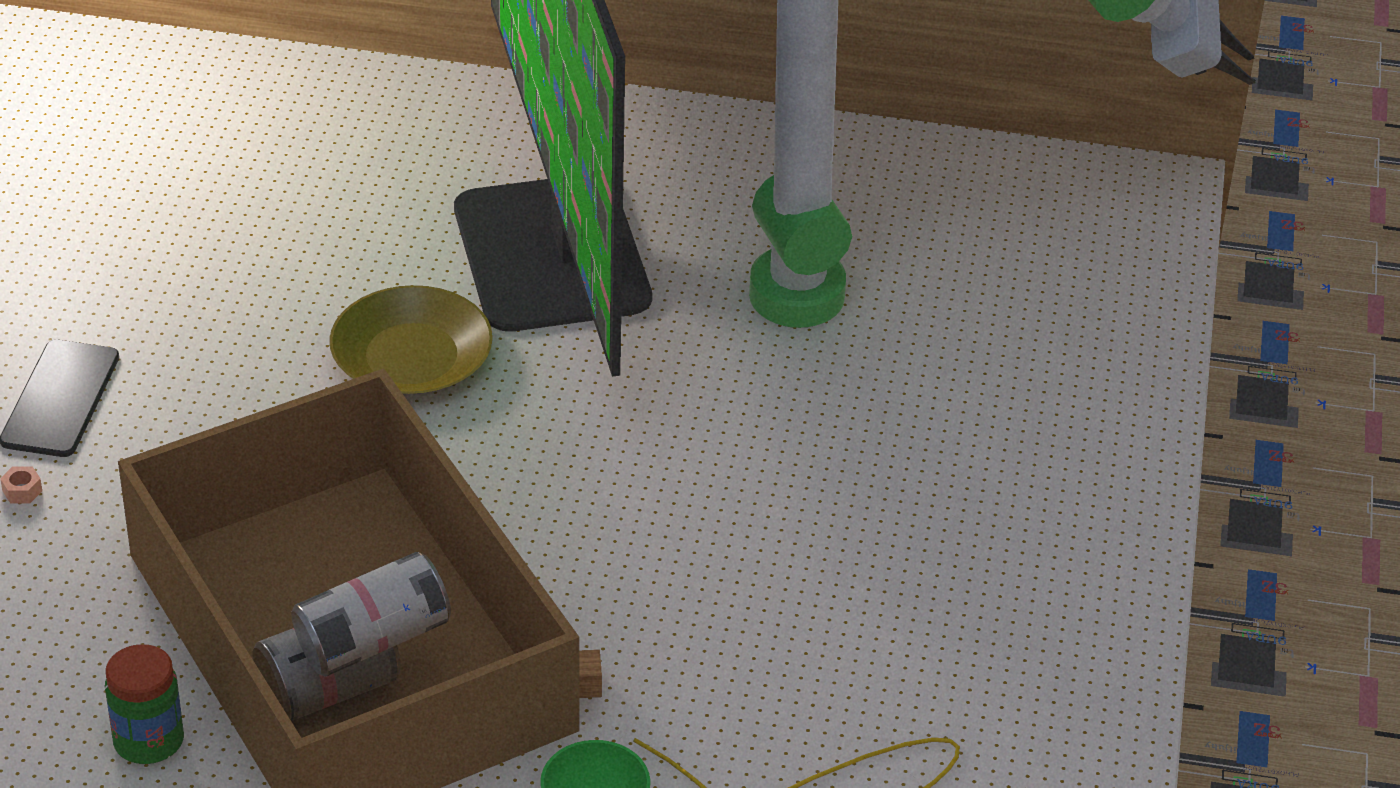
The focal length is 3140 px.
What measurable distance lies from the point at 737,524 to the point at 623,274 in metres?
0.359

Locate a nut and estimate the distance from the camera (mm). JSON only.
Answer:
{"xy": [18, 478], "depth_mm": 2915}

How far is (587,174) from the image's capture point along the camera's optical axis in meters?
2.878

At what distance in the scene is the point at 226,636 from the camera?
2.625 m

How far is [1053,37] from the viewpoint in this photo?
10.702ft

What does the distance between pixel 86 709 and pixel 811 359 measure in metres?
0.797

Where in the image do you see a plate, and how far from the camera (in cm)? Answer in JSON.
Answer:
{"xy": [412, 337], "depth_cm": 308.0}

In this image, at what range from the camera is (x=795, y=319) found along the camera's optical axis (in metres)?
3.100

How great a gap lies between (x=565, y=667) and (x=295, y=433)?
38.0 centimetres

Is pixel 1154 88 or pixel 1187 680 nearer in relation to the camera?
pixel 1154 88

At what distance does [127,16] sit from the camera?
3453 mm

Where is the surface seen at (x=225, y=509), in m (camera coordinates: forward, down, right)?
(2.870, 0.106, -0.434)

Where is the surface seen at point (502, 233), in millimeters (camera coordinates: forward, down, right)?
(3191, -163, -201)

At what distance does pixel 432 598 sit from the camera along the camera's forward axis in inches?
104.26

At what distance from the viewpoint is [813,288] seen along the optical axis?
3104 mm

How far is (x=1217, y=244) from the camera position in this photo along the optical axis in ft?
10.587

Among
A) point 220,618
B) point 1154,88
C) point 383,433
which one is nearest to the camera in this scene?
point 220,618

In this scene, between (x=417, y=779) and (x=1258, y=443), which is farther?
(x=1258, y=443)

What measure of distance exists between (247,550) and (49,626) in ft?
0.629
